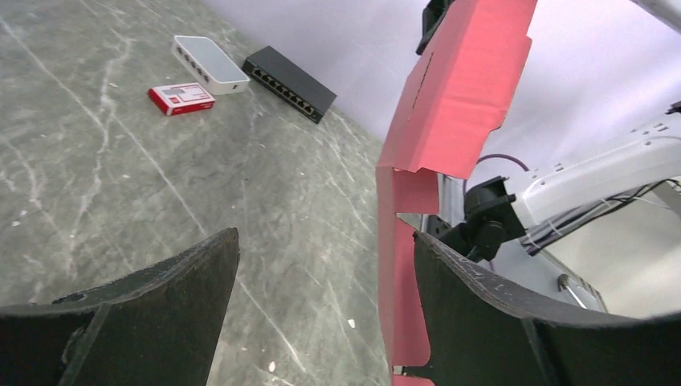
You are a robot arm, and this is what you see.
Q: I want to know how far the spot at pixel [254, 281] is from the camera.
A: 34 cm
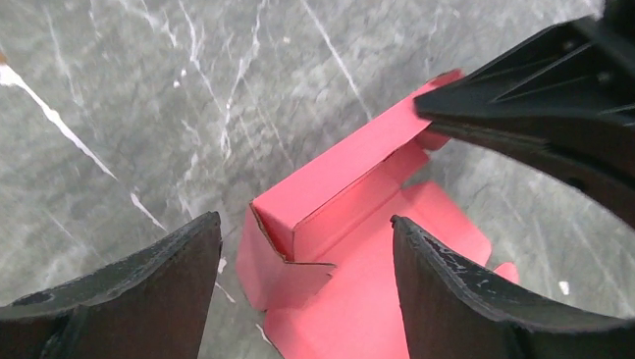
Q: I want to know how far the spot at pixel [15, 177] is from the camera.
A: 22 cm
